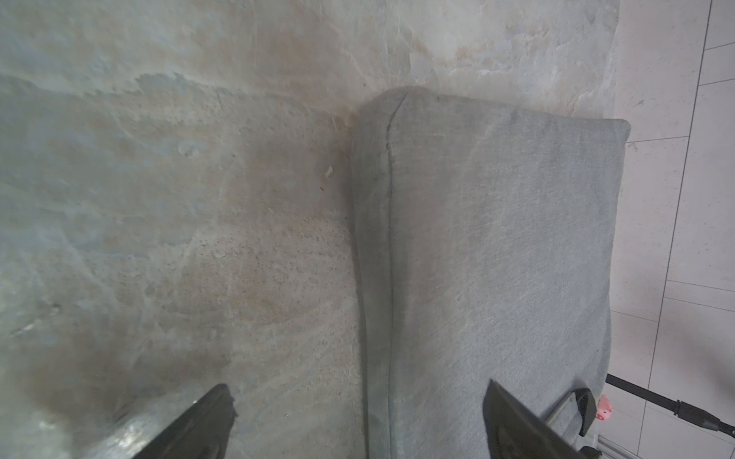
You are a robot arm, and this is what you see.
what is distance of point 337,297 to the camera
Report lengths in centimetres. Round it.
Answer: 13 cm
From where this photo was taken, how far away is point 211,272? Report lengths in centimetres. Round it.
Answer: 10 cm
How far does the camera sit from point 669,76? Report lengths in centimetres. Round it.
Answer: 36 cm
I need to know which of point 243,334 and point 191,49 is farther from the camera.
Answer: point 243,334
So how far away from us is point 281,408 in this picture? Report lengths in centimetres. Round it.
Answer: 12 cm
